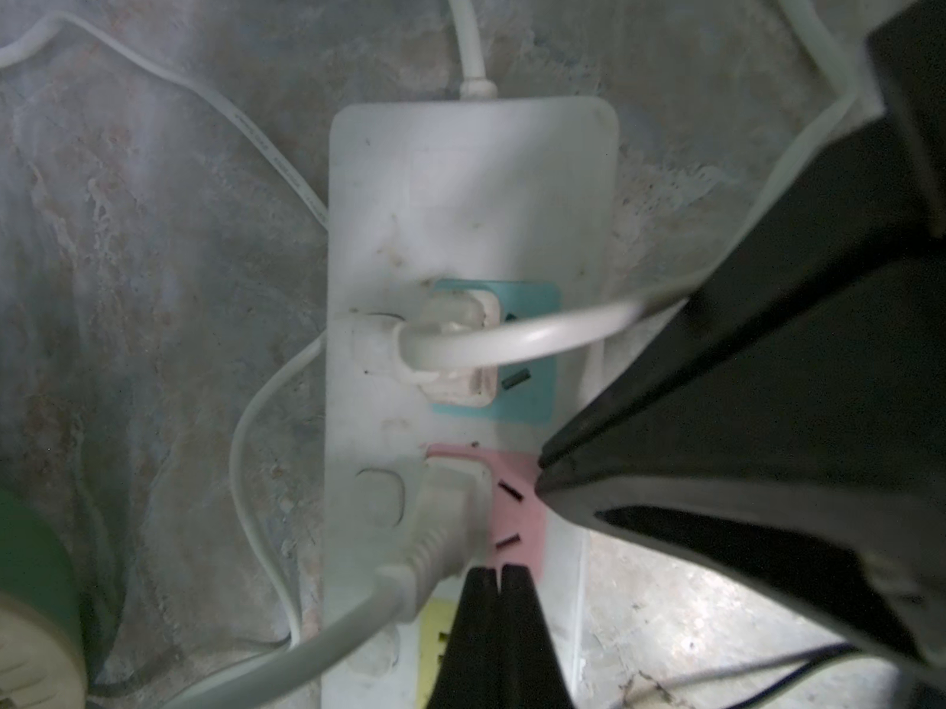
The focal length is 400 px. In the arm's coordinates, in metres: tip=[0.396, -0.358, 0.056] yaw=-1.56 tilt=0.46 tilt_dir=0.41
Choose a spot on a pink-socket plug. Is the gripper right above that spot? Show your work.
Pink-socket plug: at (450, 509)
Going straight down, the gripper lands at: (507, 558)
Gap right in the picture ≈ -0.012 m
Gap up in the picture ≈ 0.016 m
Picture right, in the arm's axes = (cos(yaw), sin(yaw)) = (cos(-1.56), sin(-1.56)) = (0.011, -1.000)
Picture up, in the arm's axes = (-sin(yaw), cos(yaw)) = (1.000, 0.011)
Move = gap right × picture right + gap up × picture up = -0.012 × (0.011, -1.000) + 0.016 × (1.000, 0.011) = (0.016, 0.012) m
Goal = tip + move = (0.396, -0.358) + (0.016, 0.012) = (0.412, -0.346) m
Distance to move = √(0.016² + 0.012²) = 0.02000 m
Lined up (within 0.02 m)? 0.02000 ≥ 0.02, so no
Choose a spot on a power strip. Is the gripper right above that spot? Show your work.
Power strip: at (472, 185)
Going straight down, the gripper lands at: (507, 558)
Gap right in the picture ≈ -0.010 m
Gap up in the picture ≈ 0.093 m
Picture right, in the arm's axes = (cos(yaw), sin(yaw)) = (cos(-1.56), sin(-1.56)) = (0.011, -1.000)
Picture up, in the arm's axes = (-sin(yaw), cos(yaw)) = (1.000, 0.011)
Move = gap right × picture right + gap up × picture up = -0.010 × (0.011, -1.000) + 0.093 × (1.000, 0.011) = (0.093, 0.011) m
Goal = tip + move = (0.396, -0.358) + (0.093, 0.011) = (0.489, -0.347) m
Distance to move = √(0.093² + 0.011²) = 0.094 m
Lined up (within 0.02 m)? 0.094 ≥ 0.02, so no
